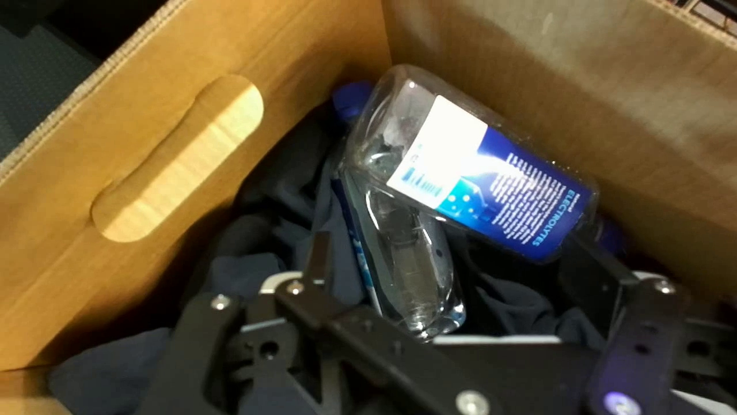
Q1. what depth is the blue label at (x=489, y=172) at
Report lengths in m. Round it. Reply in plain English.
A1. 0.21 m.

Q2. what depth is the spot at pixel (x=476, y=302) at
Report lengths in m. Round it. Reply in plain English.
A2. 0.27 m.

Q3. what depth is the spot at pixel (x=208, y=64) at
Report lengths in m. Round it. Reply in plain English.
A3. 0.20 m.

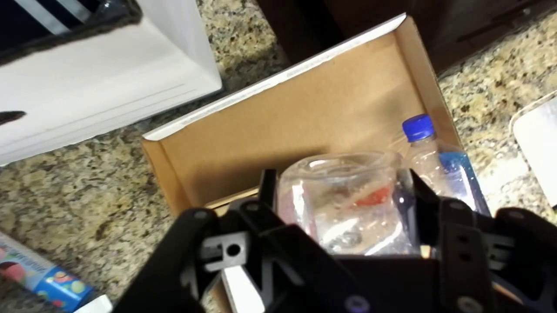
Q4. what depth is the spot at pixel (x=47, y=97) at
Report lengths in m. Round it. Reply in plain English.
A4. 0.19 m.

Q5. what depth is the spot at pixel (x=217, y=166) at
Report lengths in m. Round it. Reply in plain English.
A5. 0.39 m.

Q6. what depth is the spot at pixel (x=282, y=248) at
Report lengths in m. Round it. Reply in plain English.
A6. 0.09 m.

